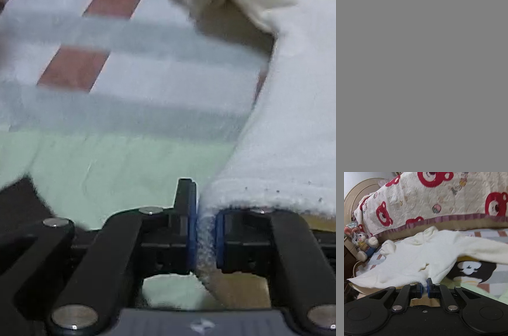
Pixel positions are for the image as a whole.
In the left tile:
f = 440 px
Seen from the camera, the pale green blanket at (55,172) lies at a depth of 0.375 metres.
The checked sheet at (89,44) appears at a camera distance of 0.508 metres.
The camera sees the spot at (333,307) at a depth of 0.065 metres.
